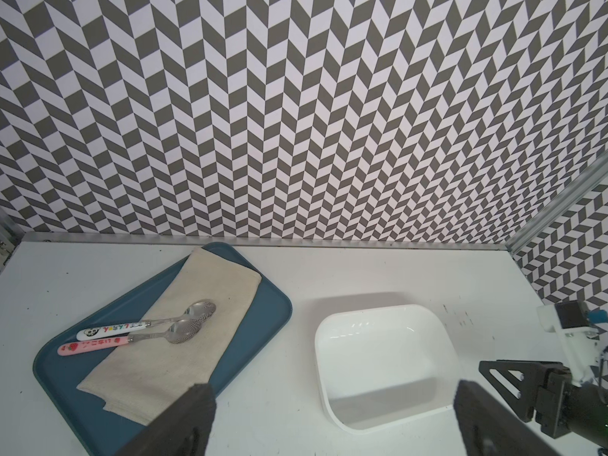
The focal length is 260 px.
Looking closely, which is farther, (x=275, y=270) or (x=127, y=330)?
(x=275, y=270)

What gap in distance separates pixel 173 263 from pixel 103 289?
0.113 m

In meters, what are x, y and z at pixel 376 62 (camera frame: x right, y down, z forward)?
(0.102, -0.216, 0.360)

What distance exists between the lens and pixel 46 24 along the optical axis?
294mm

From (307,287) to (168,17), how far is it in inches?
17.34

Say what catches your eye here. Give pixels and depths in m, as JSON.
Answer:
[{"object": "blue tray", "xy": [267, 312], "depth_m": 0.476}, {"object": "beige cloth", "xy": [212, 284], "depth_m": 0.457}]

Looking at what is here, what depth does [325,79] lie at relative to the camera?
0.368 m

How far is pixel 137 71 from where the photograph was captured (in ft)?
1.092

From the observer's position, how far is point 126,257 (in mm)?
496

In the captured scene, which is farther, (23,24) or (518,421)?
(23,24)

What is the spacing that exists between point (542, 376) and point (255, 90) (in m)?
0.491

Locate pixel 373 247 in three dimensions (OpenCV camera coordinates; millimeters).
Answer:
(181, 47, 646)

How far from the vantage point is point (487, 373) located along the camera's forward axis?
0.340 metres

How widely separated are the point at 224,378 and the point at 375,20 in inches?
20.39

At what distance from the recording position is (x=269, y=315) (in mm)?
473

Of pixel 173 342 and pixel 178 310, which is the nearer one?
pixel 173 342

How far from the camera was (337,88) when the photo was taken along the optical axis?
37.8cm

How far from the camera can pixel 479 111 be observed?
43.6 centimetres
